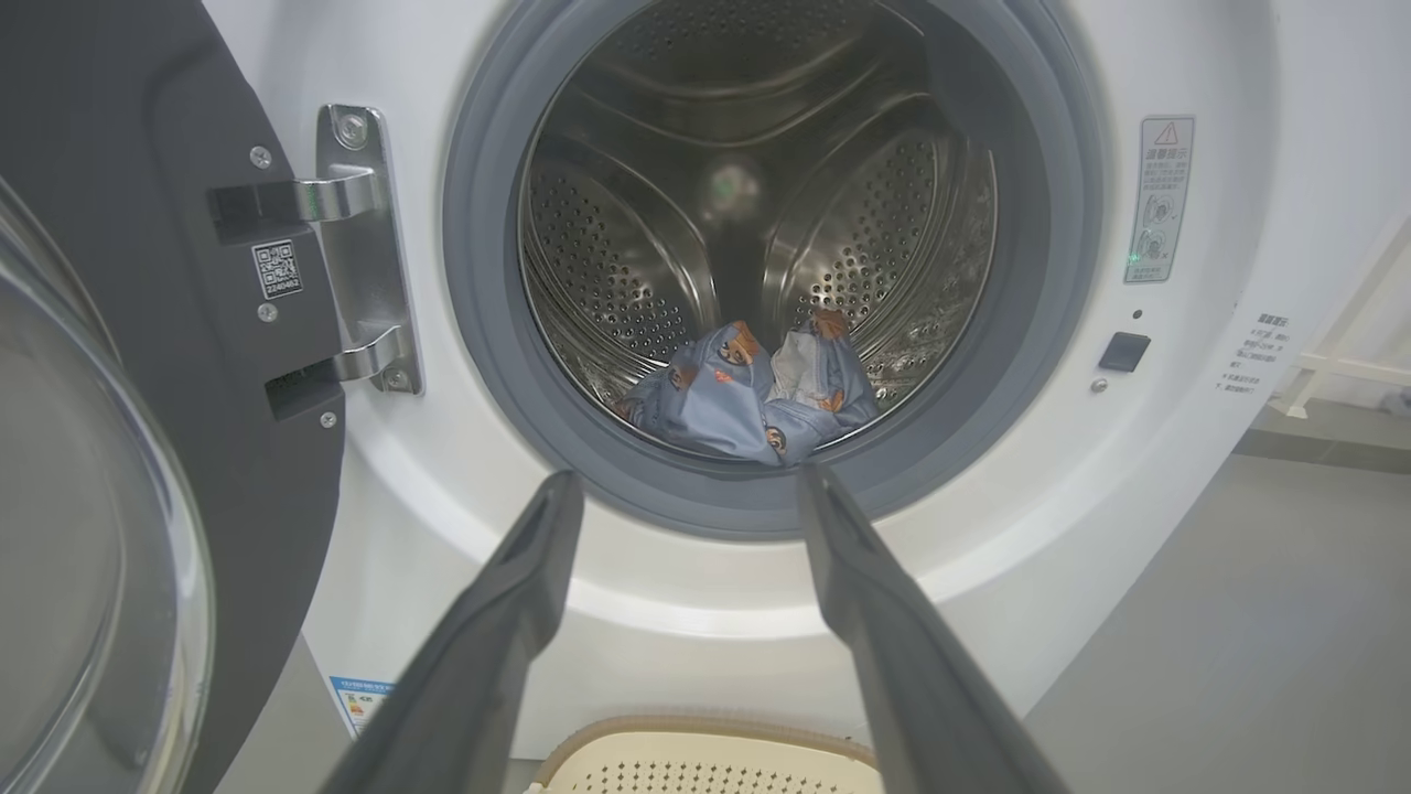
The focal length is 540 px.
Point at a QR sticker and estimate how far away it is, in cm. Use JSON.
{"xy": [277, 266], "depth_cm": 19.3}
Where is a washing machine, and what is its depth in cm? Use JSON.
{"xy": [413, 205], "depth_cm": 23.5}
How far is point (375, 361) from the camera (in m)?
0.250
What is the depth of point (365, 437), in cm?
28.7
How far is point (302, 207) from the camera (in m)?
0.201
